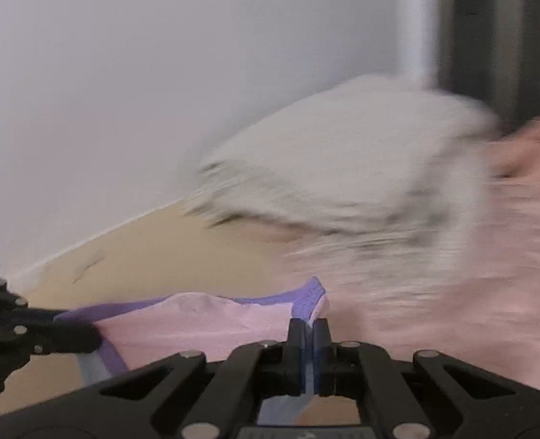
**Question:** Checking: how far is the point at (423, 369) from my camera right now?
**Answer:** 2.9 inches.

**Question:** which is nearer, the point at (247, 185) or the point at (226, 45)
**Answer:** The point at (247, 185).

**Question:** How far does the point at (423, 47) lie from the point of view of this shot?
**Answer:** 26.2 inches.

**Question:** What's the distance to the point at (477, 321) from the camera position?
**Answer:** 9.1 inches.

